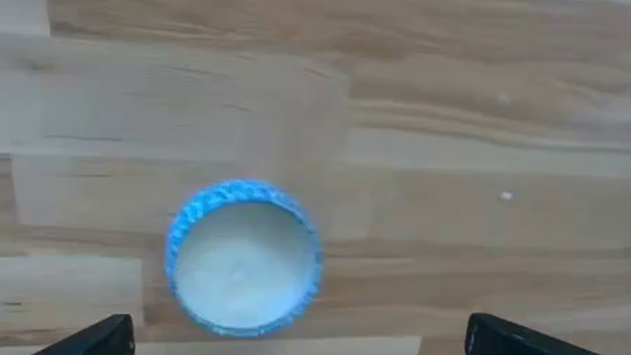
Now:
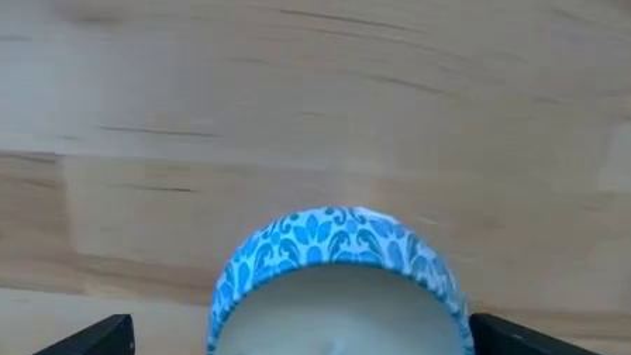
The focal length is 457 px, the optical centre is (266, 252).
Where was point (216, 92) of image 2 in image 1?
[119, 113]
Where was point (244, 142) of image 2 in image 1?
[139, 144]
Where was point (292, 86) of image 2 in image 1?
[166, 109]
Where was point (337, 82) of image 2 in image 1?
[192, 106]
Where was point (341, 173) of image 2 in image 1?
[200, 161]
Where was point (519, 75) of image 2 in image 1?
[292, 102]
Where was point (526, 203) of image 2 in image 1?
[308, 174]
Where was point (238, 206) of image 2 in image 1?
[138, 184]
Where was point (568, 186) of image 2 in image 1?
[329, 163]
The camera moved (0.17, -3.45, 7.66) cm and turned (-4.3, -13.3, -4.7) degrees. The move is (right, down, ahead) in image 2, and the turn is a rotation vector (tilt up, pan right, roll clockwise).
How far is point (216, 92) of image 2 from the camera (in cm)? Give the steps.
In image 1: (119, 113)
Lens distortion: small
Without the rotation = (119, 113) rotated by (4.3, 13.3, 4.7) degrees = (240, 74)
Parallax in x = 240 - 216 = 24 px
Pixels from centre = 240 - 266 = -26 px
Depth = (focal length × move right - pixels from centre × move ahead) / parallax = (457 × 0.17 - (-26) × 7.66) / 24 = (77.69 - (-199.16)) / 24 = 276.85 / 24 = 11.5 cm
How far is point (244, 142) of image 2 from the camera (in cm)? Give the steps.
In image 1: (139, 144)
Lens distortion: small
Without the rotation = (139, 144) rotated by (4.3, 13.3, 4.7) degrees = (257, 106)
Parallax in y = 106 - 142 = -36 px
Pixels from centre = 106 - 252 = -146 px
Depth = (focal length × move down - pixels from centre × move ahead) / parallax = (457 × (-3.45) - (-146) × 7.66) / (-36) = (-1576.65 - (-1118.36)) / (-36) = -458.29 / (-36) = 12.7 cm
